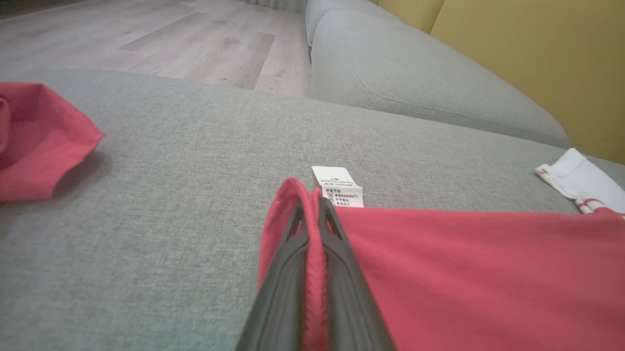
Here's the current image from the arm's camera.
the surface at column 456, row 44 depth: 105.8 centimetres.
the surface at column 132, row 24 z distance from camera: 145.9 centimetres.
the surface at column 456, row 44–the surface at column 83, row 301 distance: 140.2 centimetres.
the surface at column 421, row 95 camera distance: 46.2 centimetres.
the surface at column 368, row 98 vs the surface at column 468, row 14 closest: The surface at column 368, row 98.
